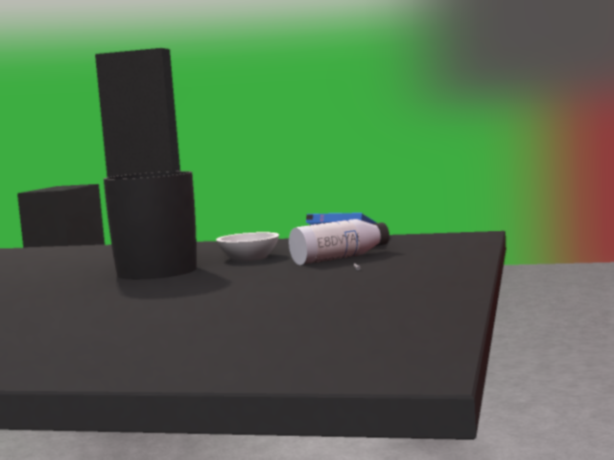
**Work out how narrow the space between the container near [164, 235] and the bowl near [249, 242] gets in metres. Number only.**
0.036

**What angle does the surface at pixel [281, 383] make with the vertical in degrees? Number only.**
90

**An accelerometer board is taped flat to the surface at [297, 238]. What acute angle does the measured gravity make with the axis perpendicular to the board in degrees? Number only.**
90

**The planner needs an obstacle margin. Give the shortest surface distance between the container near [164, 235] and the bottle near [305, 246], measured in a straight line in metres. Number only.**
0.118

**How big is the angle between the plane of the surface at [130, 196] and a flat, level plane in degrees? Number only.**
89

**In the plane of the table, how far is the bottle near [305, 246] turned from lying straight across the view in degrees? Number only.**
29

